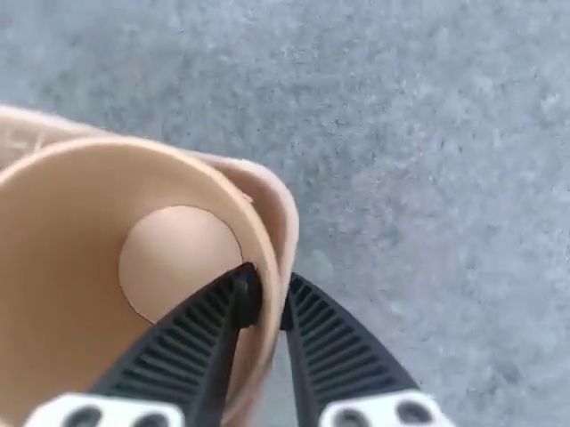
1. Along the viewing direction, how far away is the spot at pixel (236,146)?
26.7 cm
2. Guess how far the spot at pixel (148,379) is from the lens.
8.5 cm
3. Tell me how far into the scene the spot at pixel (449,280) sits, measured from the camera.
28.0 cm
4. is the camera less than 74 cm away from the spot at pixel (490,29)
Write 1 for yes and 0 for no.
1
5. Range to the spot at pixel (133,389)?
8.2 cm
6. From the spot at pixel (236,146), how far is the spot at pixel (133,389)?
20.1 cm
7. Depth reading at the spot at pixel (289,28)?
28.5 cm
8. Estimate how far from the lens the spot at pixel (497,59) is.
31.1 cm
